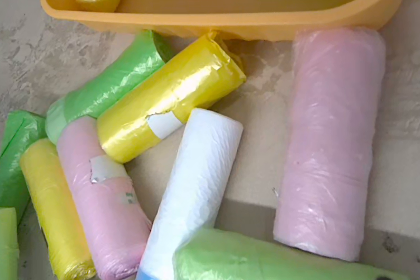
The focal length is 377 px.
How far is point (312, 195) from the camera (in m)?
0.228
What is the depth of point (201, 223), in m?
0.276
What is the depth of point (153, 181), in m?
0.347
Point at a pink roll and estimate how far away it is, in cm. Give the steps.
Position in the image: (328, 141)
Edges: (288, 137), (372, 147)
Span in pixels = sqrt((372 - 288)^2 + (147 - 137)^2) = 85 px
Physical span ≈ 5.1 cm
Distance from the camera = focal length * physical span / span in pixels = 377 * 5.1 / 85 = 22.6 cm
